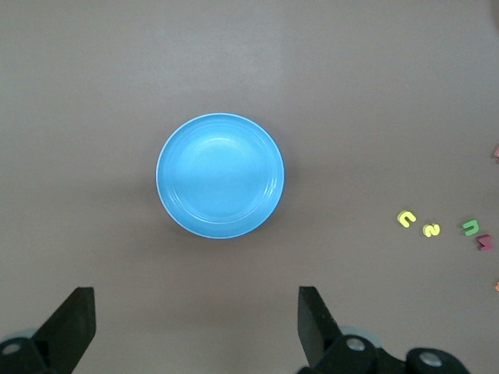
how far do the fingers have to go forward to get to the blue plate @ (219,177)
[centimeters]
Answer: Roughly 39 cm.
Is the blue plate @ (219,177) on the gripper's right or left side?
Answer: It's right for the blue plate @ (219,177).
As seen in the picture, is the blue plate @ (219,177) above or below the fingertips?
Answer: In the picture, the blue plate @ (219,177) is above the fingertips.
